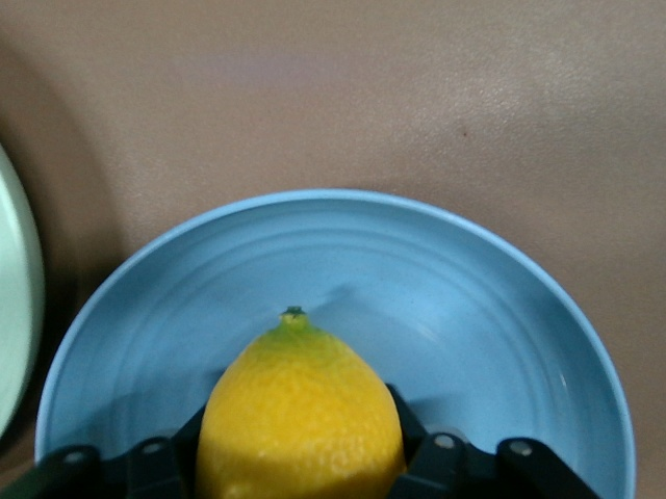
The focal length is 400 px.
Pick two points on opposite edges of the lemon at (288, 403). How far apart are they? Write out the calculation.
Real span ≈ 5.2 cm
Edges: (207, 403), (393, 403)
Apparent span = 393 − 207 = 186 px
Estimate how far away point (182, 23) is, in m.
0.136
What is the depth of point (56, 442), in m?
0.136
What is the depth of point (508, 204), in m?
0.142
